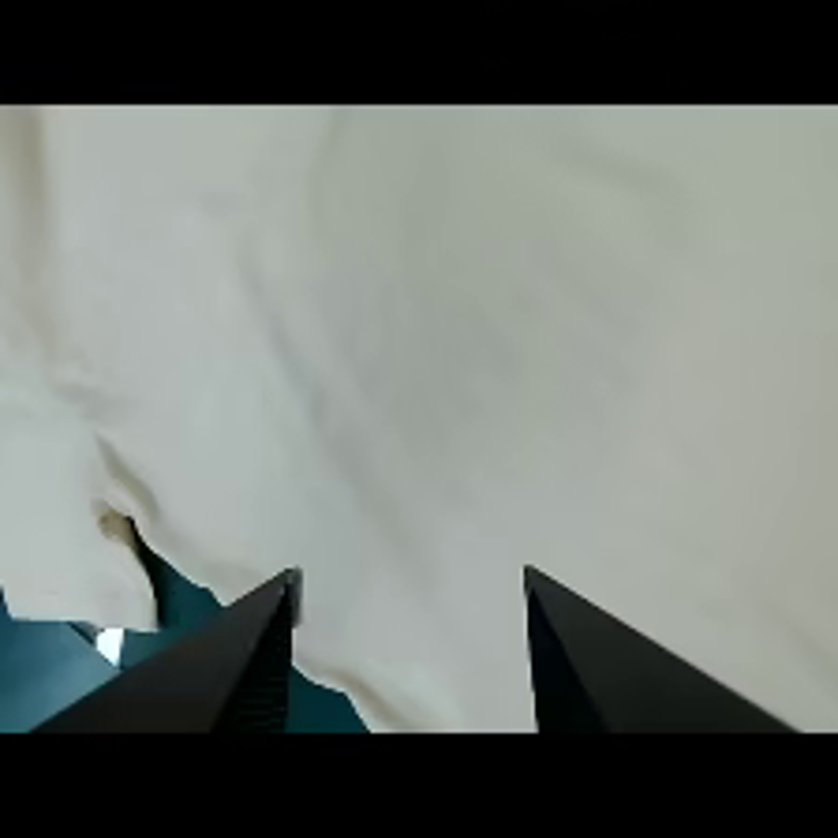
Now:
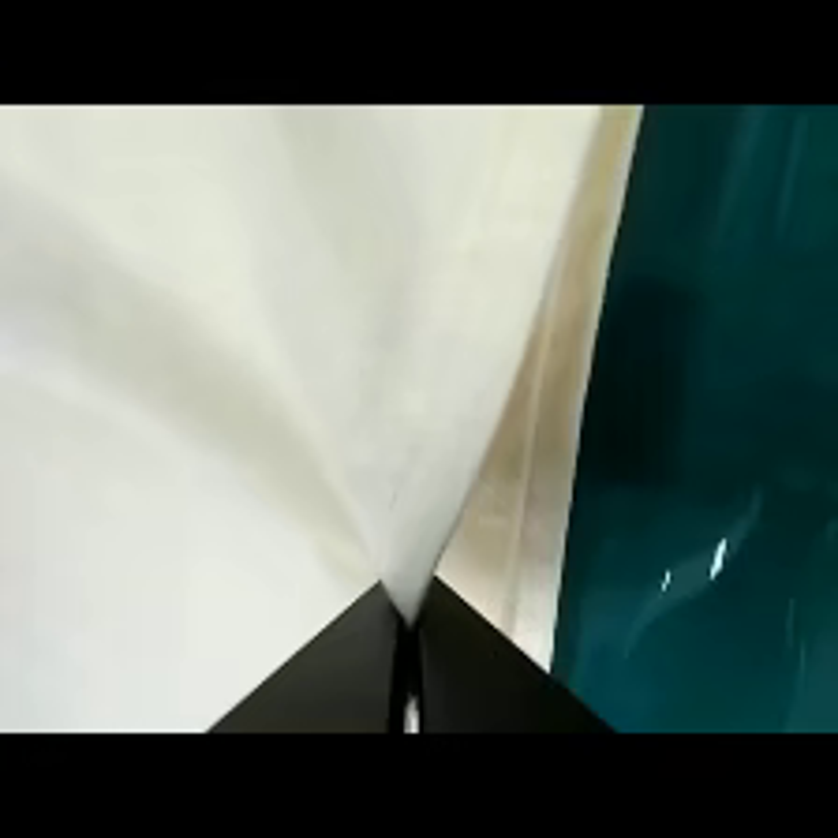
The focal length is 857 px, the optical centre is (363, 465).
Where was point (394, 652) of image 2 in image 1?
on the gripper
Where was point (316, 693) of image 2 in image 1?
on the gripper
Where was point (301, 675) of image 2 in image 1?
on the gripper
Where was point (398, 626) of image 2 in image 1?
on the gripper
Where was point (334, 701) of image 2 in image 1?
on the gripper
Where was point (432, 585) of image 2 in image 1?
on the gripper
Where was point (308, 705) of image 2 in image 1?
on the gripper
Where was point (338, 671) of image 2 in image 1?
on the gripper
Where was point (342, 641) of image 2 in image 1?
on the gripper
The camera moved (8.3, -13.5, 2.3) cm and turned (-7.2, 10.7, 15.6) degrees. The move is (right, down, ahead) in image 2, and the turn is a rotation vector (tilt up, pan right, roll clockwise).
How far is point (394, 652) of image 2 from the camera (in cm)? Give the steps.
Same point in image 1: it moves with the camera, so can't triangulate
Depth by eye ≈ 12.6 cm
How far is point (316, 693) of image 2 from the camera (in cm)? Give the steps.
Same point in image 1: it moves with the camera, so can't triangulate
Depth by eye ≈ 11.3 cm
